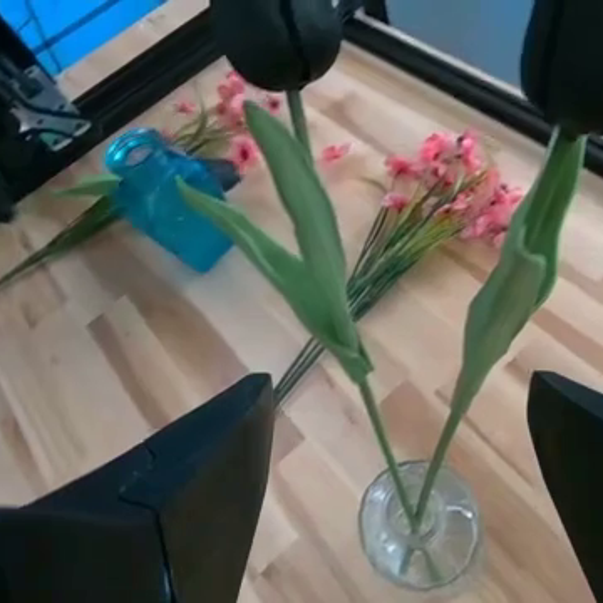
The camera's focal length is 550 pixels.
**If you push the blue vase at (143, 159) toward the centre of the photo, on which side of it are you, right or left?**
left

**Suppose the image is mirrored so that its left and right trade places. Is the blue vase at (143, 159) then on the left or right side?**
right

